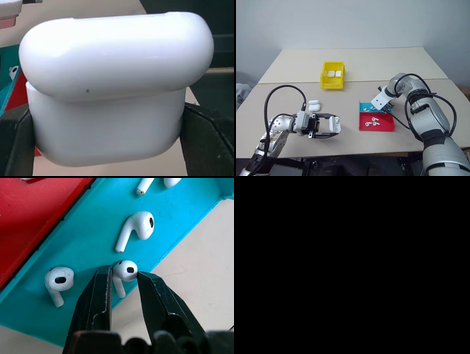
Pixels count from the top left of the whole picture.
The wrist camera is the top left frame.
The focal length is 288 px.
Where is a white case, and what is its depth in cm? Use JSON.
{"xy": [117, 92], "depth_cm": 7.4}
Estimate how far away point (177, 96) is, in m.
0.084
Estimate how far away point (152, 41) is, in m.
0.069
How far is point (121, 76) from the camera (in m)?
0.070
